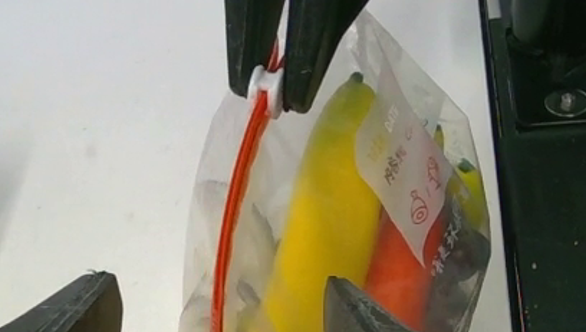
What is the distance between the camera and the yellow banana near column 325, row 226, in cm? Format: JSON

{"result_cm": 21.2}

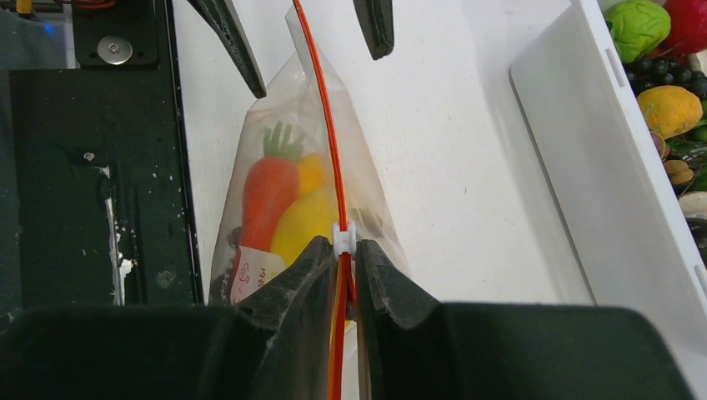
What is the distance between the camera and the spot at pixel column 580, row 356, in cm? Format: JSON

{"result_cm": 3.1}

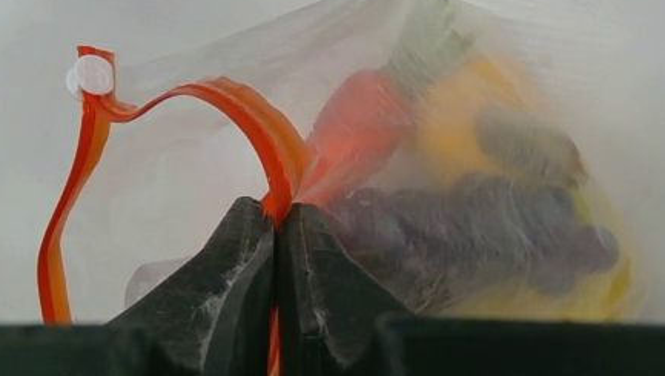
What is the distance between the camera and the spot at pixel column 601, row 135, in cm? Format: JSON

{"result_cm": 37.7}

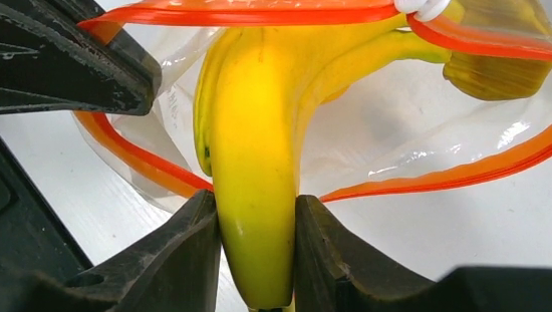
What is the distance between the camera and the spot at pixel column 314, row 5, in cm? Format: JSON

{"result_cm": 12.9}

